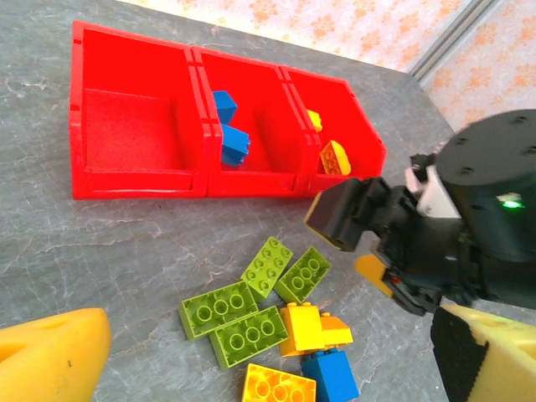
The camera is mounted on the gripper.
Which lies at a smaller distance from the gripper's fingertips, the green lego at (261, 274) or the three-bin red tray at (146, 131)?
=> The green lego.
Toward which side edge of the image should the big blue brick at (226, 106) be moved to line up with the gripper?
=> Right.
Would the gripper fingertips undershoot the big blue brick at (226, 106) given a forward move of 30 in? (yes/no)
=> No.
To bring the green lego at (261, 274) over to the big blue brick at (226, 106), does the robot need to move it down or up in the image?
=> Up.
